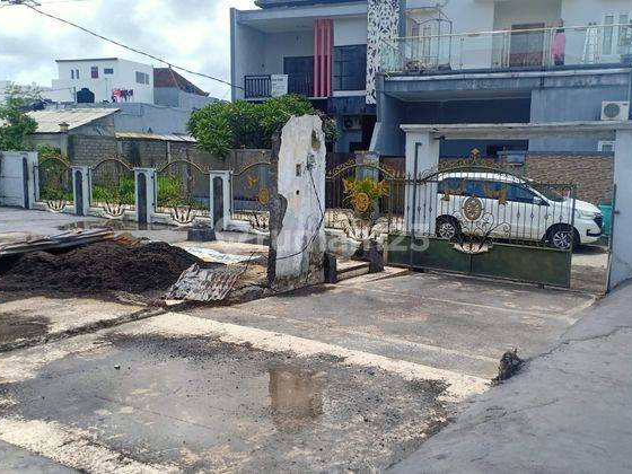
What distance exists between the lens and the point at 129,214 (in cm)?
1822

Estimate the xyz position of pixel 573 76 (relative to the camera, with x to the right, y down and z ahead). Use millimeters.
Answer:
(7635, -4760, 18337)

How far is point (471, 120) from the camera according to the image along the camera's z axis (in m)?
22.5

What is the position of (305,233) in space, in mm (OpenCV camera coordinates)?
(-165, -61, 9643)

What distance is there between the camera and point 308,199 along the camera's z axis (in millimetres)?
9720

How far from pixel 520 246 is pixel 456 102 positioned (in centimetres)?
1320

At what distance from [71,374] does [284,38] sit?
2395 centimetres

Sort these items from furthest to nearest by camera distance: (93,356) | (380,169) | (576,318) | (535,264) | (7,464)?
1. (380,169)
2. (535,264)
3. (576,318)
4. (93,356)
5. (7,464)

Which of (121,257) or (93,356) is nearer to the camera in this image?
(93,356)

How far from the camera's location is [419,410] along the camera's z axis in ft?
16.2

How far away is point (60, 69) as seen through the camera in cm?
5832

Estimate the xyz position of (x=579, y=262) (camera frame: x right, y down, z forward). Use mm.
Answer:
(5451, 525, 12810)

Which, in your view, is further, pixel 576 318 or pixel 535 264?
pixel 535 264

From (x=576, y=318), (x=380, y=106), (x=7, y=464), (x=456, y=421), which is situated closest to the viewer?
(x=7, y=464)

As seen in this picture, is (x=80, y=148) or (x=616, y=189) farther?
(x=80, y=148)

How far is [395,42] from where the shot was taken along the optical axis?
21881 mm

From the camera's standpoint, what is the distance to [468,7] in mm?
22980

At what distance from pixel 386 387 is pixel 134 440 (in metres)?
2.17

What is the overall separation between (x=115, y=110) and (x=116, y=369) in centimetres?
2682

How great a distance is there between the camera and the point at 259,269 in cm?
1031

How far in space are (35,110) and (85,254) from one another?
26009mm

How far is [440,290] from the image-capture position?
995 centimetres

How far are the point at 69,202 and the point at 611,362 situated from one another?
1820 cm
